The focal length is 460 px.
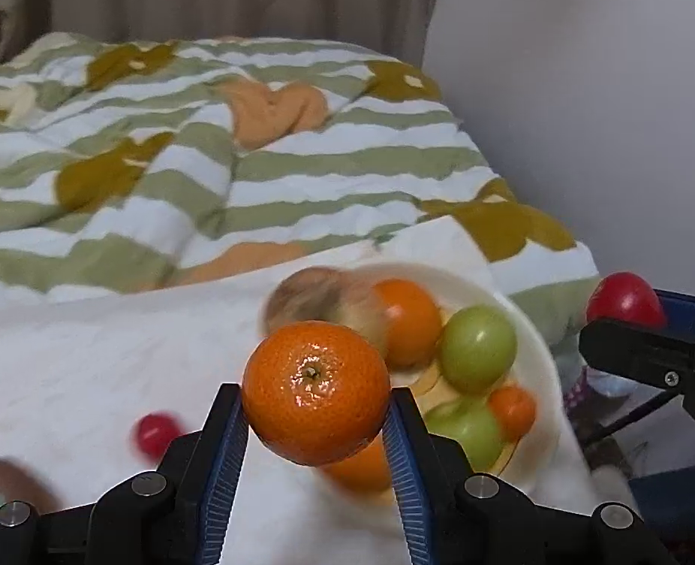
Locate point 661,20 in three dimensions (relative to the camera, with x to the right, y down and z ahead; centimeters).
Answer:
(52.3, -42.1, 53.3)

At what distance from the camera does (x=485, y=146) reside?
3.572 ft

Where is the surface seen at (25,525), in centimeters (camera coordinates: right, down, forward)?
(-5.5, 4.3, 5.7)

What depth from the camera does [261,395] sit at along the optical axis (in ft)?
0.33

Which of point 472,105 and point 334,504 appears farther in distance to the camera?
point 472,105

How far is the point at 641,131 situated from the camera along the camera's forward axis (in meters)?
0.65

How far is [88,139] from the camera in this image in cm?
71.3

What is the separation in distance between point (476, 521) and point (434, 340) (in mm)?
235

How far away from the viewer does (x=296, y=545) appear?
0.23 meters

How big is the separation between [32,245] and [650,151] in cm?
98.7

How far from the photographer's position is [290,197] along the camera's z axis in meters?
0.71

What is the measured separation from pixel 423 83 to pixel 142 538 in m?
1.14

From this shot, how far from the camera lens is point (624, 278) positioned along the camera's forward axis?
5.68 inches

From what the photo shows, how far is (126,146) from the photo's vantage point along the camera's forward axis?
68.7cm

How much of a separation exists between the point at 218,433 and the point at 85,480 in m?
0.21

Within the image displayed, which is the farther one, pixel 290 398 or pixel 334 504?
pixel 334 504

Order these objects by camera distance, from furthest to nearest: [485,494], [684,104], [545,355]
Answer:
[684,104], [545,355], [485,494]

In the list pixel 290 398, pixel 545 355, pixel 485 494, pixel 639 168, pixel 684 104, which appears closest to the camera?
pixel 485 494

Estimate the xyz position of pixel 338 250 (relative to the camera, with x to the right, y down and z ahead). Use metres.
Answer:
(-0.007, -0.028, 0.400)

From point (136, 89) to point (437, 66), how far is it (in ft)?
2.70

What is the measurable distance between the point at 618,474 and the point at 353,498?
0.586ft

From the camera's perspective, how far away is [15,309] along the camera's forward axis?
0.996 ft

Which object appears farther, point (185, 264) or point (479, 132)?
point (479, 132)
